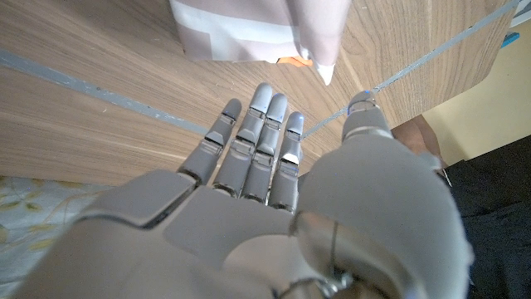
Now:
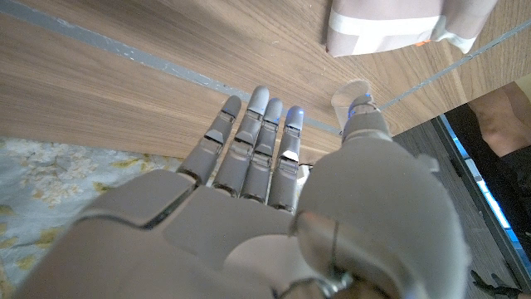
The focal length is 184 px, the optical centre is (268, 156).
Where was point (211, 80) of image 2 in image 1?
[73, 80]
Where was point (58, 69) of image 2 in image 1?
out of view
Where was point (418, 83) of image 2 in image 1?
[338, 110]
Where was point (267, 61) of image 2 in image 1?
[153, 63]
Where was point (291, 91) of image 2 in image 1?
[200, 106]
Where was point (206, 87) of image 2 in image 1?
[68, 88]
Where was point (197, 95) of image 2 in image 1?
[58, 97]
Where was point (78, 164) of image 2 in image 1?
out of view
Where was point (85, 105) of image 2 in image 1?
out of view
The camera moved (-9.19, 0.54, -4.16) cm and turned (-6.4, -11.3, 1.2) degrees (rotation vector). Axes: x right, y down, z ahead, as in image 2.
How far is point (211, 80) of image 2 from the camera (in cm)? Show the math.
Match in image 1: (73, 80)
Lens distortion: small, but non-square pixels can throw off triangulation
Estimated depth ≈ 28.1 cm
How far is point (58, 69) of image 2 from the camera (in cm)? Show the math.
Match in image 1: out of view, so can't triangulate
Estimated depth ≈ 22.7 cm
